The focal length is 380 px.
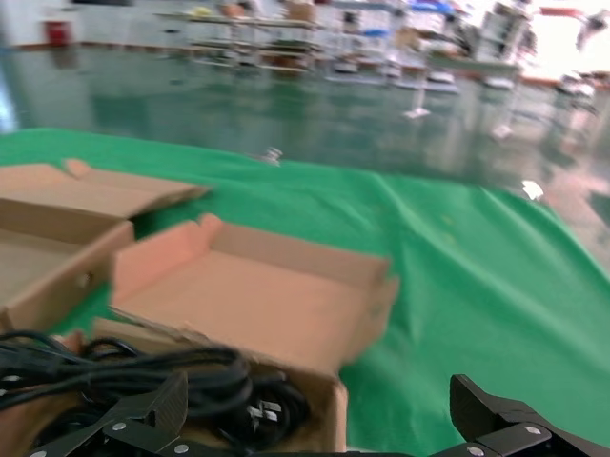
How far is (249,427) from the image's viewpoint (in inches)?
10.86

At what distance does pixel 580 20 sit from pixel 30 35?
22.346 feet

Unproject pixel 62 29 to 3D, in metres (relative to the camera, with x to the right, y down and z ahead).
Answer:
(-3.643, -2.992, 5.499)

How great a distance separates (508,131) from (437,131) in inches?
24.21

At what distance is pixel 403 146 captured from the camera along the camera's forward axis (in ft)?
9.737

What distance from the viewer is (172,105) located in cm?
375.4

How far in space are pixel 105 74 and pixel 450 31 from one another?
4067mm

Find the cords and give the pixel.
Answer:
(144, 382)

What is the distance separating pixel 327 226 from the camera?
566mm

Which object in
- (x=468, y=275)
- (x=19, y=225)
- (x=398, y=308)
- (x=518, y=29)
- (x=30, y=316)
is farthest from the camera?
(x=518, y=29)

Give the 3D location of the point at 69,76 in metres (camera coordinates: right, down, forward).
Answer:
(-2.906, -1.882, 4.510)

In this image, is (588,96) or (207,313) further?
(588,96)

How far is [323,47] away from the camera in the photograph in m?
4.546

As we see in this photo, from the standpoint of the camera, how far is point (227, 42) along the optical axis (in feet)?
16.291

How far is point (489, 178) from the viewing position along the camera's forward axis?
248.5 cm

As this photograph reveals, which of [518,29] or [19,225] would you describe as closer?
[19,225]

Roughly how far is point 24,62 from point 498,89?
610.5 cm

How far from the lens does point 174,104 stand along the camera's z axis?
3.786 metres
